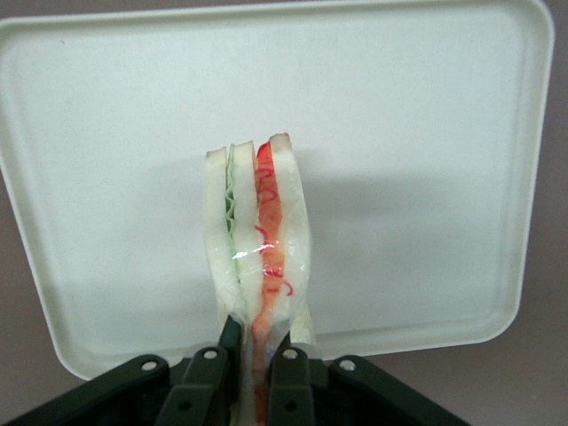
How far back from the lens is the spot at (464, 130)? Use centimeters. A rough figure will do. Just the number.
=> 25
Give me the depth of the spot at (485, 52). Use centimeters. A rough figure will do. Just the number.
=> 24
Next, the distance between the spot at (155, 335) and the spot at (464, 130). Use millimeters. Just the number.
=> 289
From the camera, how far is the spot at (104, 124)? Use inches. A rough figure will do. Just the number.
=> 9
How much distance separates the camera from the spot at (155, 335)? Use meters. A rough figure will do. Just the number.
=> 0.28
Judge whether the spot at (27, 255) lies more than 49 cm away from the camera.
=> no
